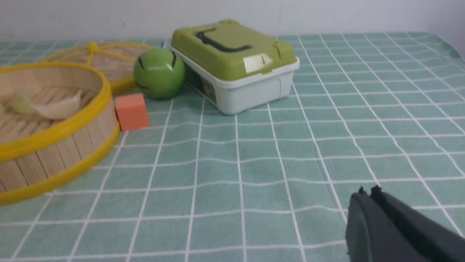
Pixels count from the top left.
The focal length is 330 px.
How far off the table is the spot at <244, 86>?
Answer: Its height is 0.044 m.
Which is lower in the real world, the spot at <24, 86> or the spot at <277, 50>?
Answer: It's the spot at <24, 86>.
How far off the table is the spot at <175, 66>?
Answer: It's 0.053 m up.
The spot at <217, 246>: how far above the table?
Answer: It's 0.000 m up.
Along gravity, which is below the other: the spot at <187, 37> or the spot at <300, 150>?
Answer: The spot at <300, 150> is lower.
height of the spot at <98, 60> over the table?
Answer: It's 0.029 m up.
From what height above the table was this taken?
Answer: It's 0.238 m up.
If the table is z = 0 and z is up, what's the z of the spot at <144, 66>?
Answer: Its height is 0.057 m.
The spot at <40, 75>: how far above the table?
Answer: It's 0.044 m up.
